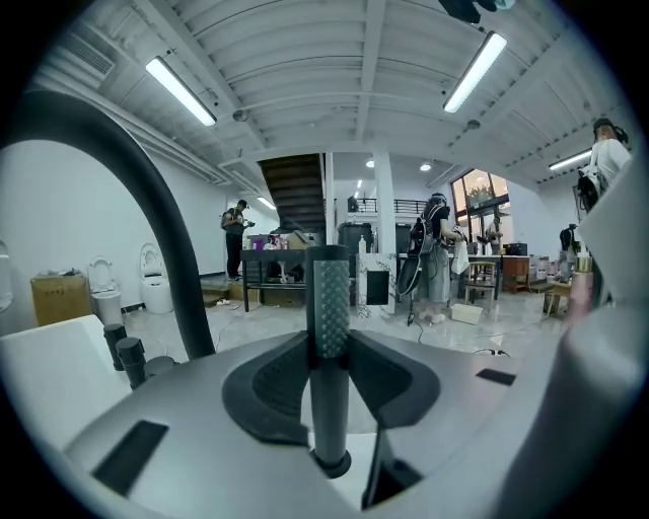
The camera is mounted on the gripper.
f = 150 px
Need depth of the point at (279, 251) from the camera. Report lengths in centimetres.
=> 181.6
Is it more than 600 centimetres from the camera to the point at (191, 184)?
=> No
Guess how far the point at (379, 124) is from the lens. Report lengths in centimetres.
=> 184.7
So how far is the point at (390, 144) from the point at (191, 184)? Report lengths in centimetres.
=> 384.0
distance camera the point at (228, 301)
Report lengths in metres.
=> 2.141
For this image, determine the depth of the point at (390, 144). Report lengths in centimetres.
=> 211.6
